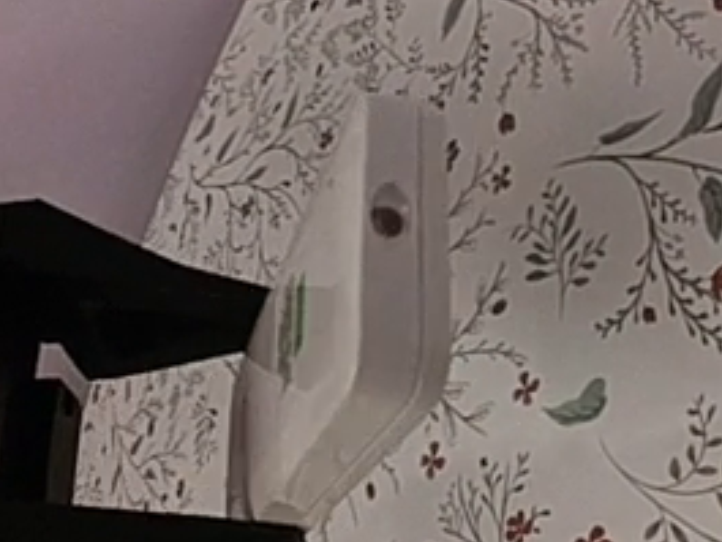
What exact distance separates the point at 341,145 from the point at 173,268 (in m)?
0.09

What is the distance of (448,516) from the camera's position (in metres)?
0.34

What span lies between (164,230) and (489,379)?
0.44m

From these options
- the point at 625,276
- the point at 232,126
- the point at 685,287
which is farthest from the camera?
the point at 232,126

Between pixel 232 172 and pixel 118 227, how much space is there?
211 mm

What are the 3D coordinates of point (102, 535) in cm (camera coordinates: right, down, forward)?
(-5.8, 5.7, 19.5)

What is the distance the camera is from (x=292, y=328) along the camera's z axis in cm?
17.7

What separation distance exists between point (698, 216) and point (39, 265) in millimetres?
194

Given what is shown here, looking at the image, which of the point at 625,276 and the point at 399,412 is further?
the point at 625,276

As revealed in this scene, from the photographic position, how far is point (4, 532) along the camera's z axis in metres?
0.19

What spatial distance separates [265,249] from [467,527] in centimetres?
26.1

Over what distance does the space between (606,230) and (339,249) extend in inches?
7.32

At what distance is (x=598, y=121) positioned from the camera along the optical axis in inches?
13.14

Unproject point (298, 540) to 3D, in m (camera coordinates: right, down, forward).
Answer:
(-0.015, 0.060, 0.204)

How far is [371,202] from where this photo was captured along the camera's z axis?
0.14 meters

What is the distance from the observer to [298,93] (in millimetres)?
581

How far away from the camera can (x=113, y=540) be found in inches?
7.68

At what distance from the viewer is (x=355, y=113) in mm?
154

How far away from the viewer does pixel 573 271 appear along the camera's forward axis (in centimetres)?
32.0

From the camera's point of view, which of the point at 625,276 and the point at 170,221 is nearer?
the point at 625,276

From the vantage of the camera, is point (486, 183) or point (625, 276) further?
point (486, 183)

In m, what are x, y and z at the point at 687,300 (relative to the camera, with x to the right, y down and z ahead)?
(0.099, 0.009, 0.272)

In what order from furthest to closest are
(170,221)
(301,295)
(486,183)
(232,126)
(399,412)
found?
(170,221)
(232,126)
(486,183)
(301,295)
(399,412)
